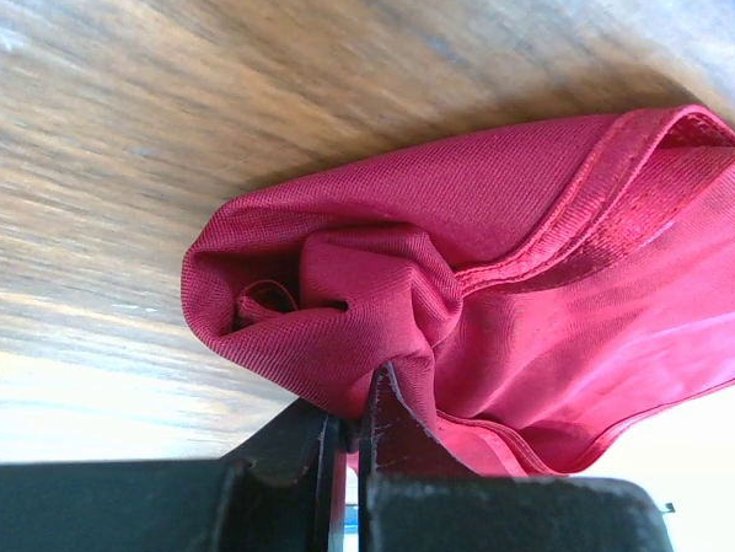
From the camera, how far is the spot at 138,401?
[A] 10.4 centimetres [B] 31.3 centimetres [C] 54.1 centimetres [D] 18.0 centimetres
[D] 18.0 centimetres
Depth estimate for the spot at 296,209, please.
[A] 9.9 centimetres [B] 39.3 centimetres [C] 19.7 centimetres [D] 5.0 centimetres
[A] 9.9 centimetres
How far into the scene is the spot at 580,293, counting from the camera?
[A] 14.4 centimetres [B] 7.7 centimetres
[A] 14.4 centimetres
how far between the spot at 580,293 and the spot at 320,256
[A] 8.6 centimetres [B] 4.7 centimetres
[A] 8.6 centimetres
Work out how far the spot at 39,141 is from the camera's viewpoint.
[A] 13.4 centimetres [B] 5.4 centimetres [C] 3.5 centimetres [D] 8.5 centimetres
[D] 8.5 centimetres
